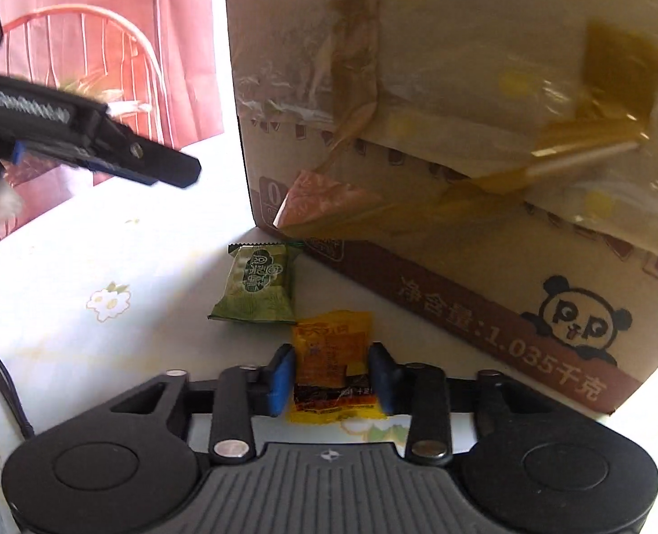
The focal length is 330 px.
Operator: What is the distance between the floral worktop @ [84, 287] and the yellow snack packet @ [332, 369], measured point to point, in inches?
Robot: It comes to 9 in.
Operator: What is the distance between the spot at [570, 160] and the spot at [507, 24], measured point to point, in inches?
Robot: It comes to 2 in.
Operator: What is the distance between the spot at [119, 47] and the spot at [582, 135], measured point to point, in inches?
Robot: It comes to 22 in.
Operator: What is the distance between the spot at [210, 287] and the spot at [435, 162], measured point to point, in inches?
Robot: It comes to 6 in.
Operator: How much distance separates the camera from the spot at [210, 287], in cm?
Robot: 22 cm.
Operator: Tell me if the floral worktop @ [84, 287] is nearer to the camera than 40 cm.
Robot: Yes
